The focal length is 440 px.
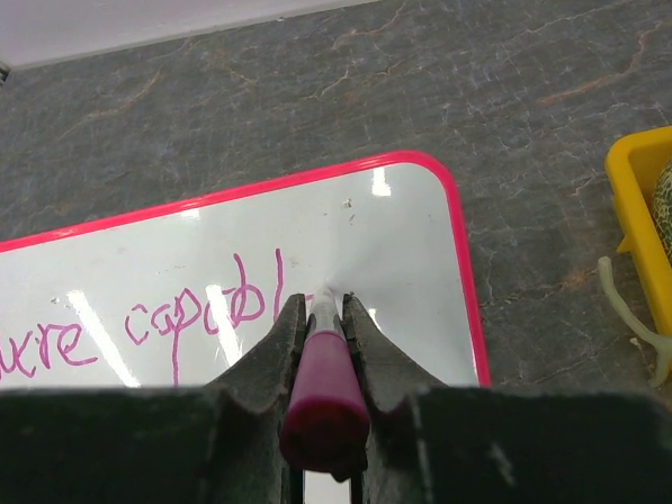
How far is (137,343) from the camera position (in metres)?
0.248

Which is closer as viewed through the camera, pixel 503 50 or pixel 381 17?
pixel 503 50

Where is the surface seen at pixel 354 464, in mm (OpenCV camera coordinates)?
(3, 37, 75)

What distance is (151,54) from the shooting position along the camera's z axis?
2.024 ft

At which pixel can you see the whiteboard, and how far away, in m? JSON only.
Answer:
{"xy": [412, 241], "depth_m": 0.211}

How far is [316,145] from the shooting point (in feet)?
1.503

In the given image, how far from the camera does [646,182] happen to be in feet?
1.001

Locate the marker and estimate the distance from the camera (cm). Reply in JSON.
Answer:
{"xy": [324, 403], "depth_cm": 7.2}

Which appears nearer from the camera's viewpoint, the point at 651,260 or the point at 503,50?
the point at 651,260

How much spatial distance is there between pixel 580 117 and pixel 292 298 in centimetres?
34.8

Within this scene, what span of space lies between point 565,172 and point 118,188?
0.485 meters

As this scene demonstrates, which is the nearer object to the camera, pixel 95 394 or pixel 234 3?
pixel 95 394

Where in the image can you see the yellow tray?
(642, 197)

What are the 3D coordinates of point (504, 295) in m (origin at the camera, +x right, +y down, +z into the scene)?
(0.131, 0.034, 0.340)

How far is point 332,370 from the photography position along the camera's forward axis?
8.3 cm

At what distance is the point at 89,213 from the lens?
0.532 meters

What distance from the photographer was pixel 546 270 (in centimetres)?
33.7

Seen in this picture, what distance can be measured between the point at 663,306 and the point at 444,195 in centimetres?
15.6

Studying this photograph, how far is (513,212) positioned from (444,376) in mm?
198

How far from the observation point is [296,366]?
0.092 m
